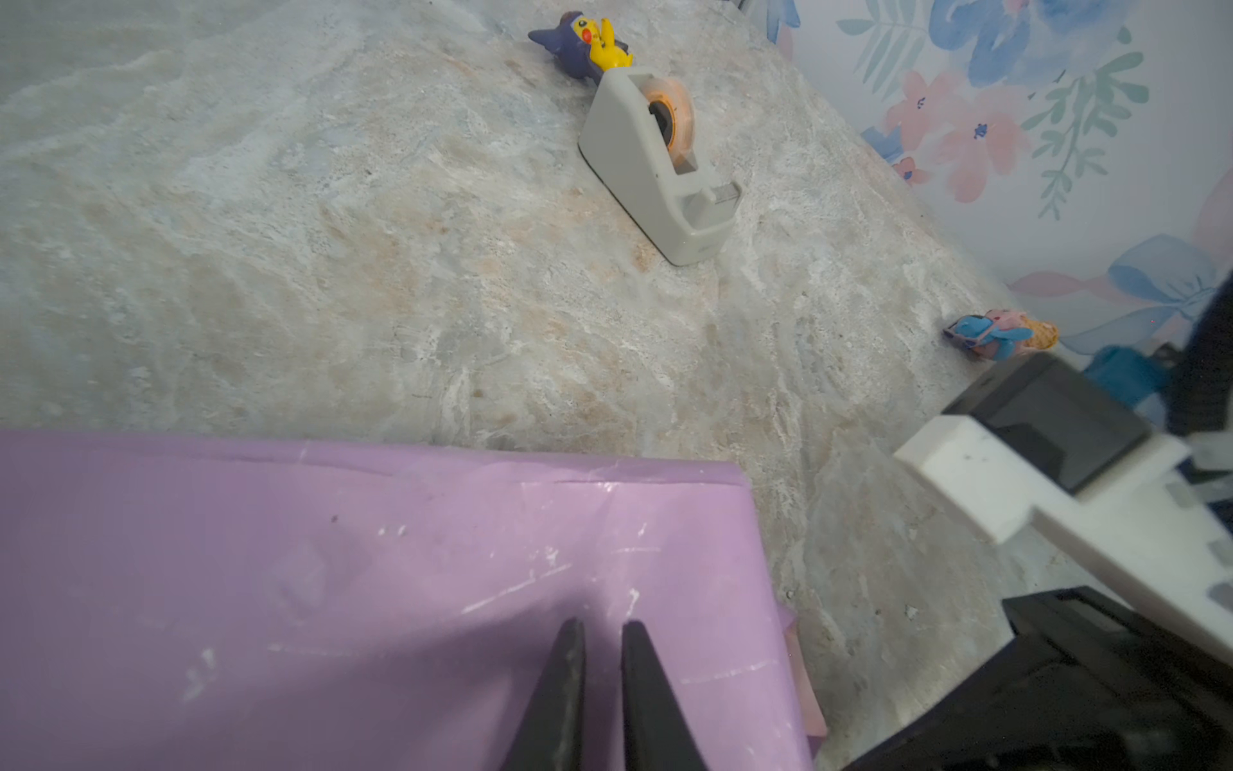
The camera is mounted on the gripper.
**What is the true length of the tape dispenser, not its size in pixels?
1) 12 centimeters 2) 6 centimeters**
1

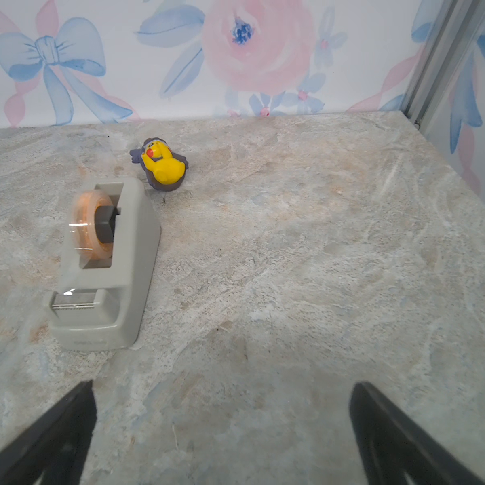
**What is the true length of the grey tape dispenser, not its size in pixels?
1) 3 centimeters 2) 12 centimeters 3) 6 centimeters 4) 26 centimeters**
2

